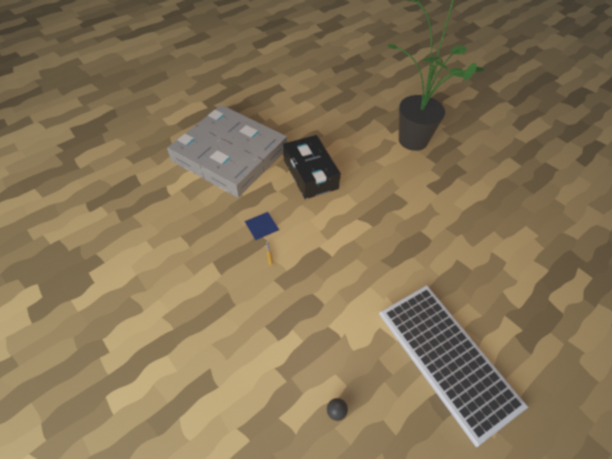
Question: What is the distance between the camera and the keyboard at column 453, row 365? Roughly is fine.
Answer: 84 cm.

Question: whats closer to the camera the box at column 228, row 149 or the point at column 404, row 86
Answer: The box at column 228, row 149.

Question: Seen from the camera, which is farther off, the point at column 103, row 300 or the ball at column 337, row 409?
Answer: The point at column 103, row 300.

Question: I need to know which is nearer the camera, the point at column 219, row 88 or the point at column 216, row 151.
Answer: The point at column 216, row 151.

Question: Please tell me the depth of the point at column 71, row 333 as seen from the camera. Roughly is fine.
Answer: 88 cm.

